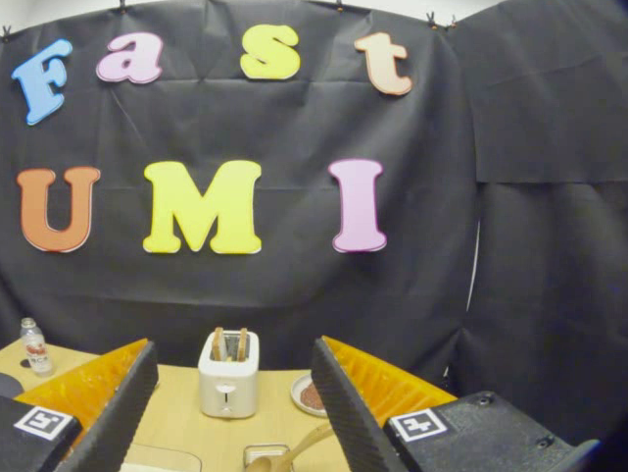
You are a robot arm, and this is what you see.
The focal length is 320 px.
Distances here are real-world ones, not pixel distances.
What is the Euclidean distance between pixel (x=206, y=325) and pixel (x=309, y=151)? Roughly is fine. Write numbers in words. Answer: Sixty-nine centimetres
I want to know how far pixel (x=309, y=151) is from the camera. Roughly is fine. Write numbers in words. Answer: Ninety-five centimetres
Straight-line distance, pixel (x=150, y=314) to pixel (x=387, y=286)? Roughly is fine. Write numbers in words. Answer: Seventy-six centimetres
